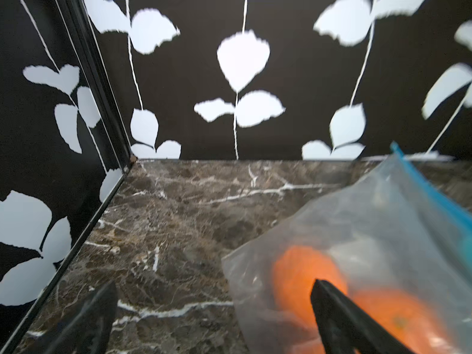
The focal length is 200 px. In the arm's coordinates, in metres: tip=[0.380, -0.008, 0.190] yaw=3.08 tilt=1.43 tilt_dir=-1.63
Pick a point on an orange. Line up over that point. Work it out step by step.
Orange: pixel (303, 266)
Going straight down, the gripper lands: below the image
Error right in the image ≈ 0.096 m
Error up in the image ≈ 0.078 m
Image right, in the arm's axes = (cos(yaw), sin(yaw)) = (cos(3.08), sin(3.08)) = (-0.998, 0.062)
Image up, in the arm's axes = (-sin(yaw), cos(yaw)) = (-0.062, -0.998)
Move = error right × image right + error up × image up = 0.096 × (-0.998, 0.062) + 0.078 × (-0.062, -0.998) = (-0.101, -0.072) m
New position = tip + move = (0.380, -0.008) + (-0.101, -0.072) = (0.279, -0.080) m
Length of the move = √((-0.101)² + (-0.072)²) = 0.124 m
Lined up before the move (within 0.02 m)? 0.124 ≥ 0.02, so no
